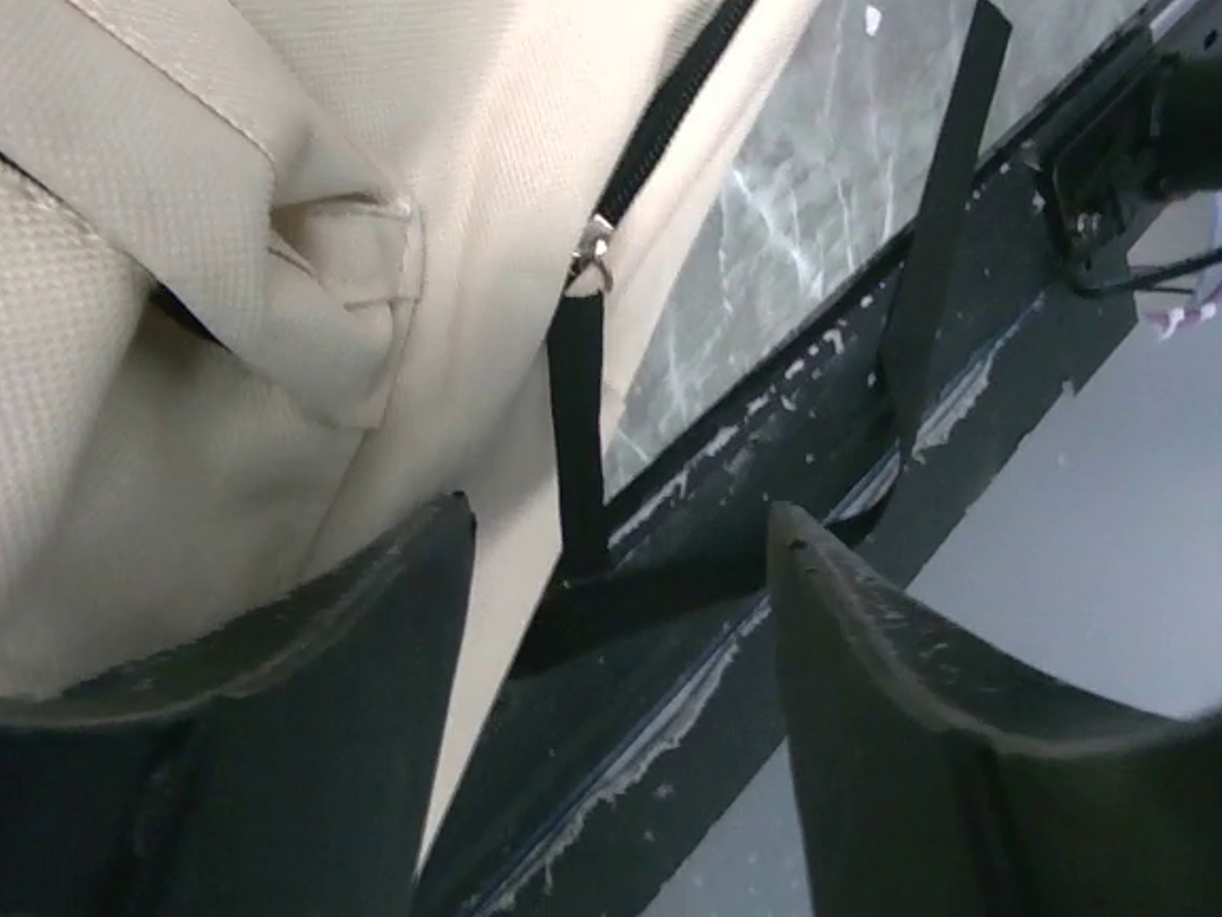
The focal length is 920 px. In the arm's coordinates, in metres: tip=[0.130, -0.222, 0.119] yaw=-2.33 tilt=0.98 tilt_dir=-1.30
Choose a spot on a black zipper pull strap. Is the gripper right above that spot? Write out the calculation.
Black zipper pull strap: pixel (575, 429)
Spot straight below the gripper: (527, 493)
Error right in the picture ≈ 0.008 m
Error up in the picture ≈ 0.012 m
Picture right, in the arm's axes = (cos(yaw), sin(yaw)) = (cos(-2.33), sin(-2.33)) = (-0.688, -0.725)
Picture up, in the arm's axes = (-sin(yaw), cos(yaw)) = (0.725, -0.688)
Move = error right × picture right + error up × picture up = 0.008 × (-0.688, -0.725) + 0.012 × (0.725, -0.688) = (0.003, -0.014) m
Target = tip + move = (0.130, -0.222) + (0.003, -0.014) = (0.133, -0.236) m
Length of the move = √(0.003² + (-0.014)²) = 0.014 m
Lined up (within 0.02 m)? 0.014 < 0.02, so yes
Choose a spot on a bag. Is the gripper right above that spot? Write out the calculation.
Bag: pixel (75, 321)
Spot straight below the gripper: (527, 493)
Error right in the picture ≈ -0.076 m
Error up in the picture ≈ 0.031 m
Picture right, in the arm's axes = (cos(yaw), sin(yaw)) = (cos(-2.33), sin(-2.33)) = (-0.688, -0.725)
Picture up, in the arm's axes = (-sin(yaw), cos(yaw)) = (0.725, -0.688)
Move = error right × picture right + error up × picture up = -0.076 × (-0.688, -0.725) + 0.031 × (0.725, -0.688) = (0.075, 0.034) m
Target = tip + move = (0.130, -0.222) + (0.075, 0.034) = (0.205, -0.188) m
Length of the move = √(0.075² + 0.034²) = 0.082 m
Lined up (within 0.02 m)? 0.082 ≥ 0.02, so no
